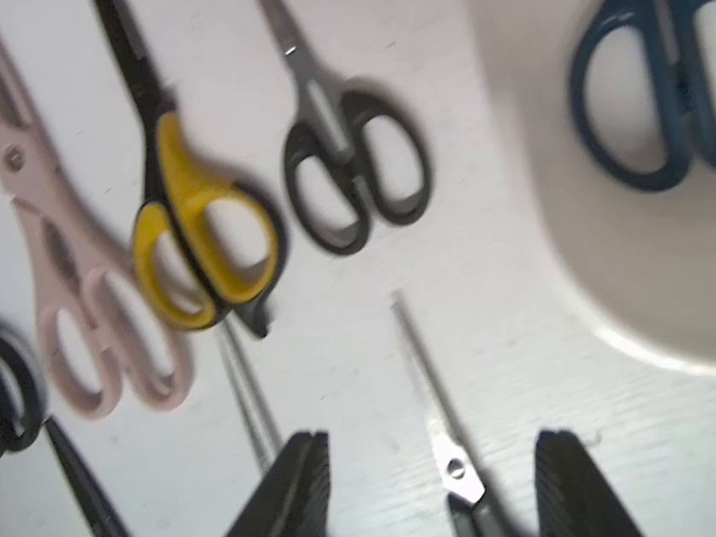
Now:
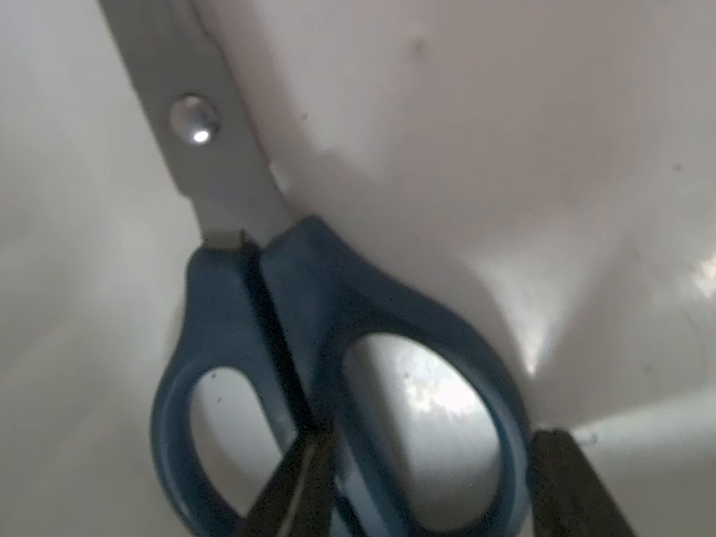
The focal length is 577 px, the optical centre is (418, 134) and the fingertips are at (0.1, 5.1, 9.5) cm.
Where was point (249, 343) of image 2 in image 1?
[641, 8]
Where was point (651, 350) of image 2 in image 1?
out of view
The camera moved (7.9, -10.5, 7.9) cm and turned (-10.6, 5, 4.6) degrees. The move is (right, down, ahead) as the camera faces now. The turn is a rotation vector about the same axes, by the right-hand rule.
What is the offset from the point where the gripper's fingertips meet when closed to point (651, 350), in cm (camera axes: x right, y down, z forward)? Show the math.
Match in image 1: out of view, so can't triangulate
Depth by eye ≈ 9.5 cm
Right of the camera ≈ 3.8 cm
Down from the camera ≈ 3.3 cm
From the fingertips = (right, down, depth) − fingertips = (3.8, 3.3, 9.5) − (0.1, 5.1, 9.5) = (3.7, -1.8, 0.0) cm
Between the fingers? maybe
